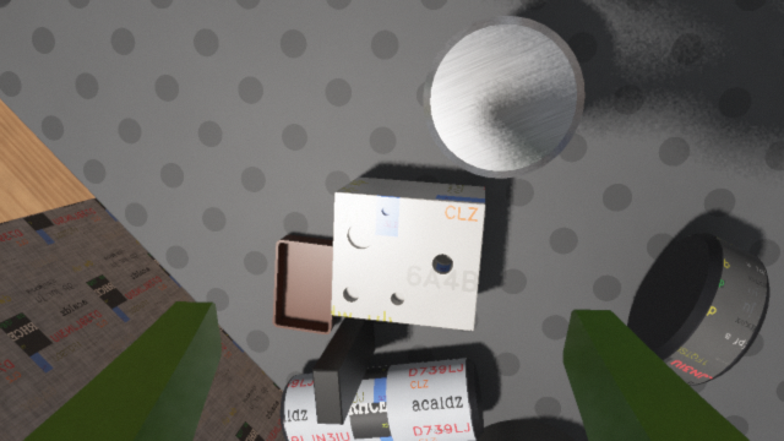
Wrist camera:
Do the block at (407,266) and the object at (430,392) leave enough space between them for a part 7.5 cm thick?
No.
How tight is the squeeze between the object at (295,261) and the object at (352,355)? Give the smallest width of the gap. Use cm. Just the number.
1.1
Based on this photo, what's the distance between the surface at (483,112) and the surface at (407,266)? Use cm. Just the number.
11.0
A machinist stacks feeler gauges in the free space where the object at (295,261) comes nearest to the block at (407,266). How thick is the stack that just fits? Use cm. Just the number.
1.0
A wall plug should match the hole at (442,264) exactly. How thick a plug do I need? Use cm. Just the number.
1.3
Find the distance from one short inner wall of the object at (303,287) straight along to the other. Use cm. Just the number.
6.2
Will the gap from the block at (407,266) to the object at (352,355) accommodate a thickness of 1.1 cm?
Yes.
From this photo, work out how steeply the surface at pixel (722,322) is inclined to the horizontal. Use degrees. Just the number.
10
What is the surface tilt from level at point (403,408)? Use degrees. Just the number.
23
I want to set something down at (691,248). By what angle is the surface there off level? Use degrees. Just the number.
90
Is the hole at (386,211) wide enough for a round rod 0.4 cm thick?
Yes.
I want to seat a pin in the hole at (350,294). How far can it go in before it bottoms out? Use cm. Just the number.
0.6
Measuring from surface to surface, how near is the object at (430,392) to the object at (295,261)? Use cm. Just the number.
2.7
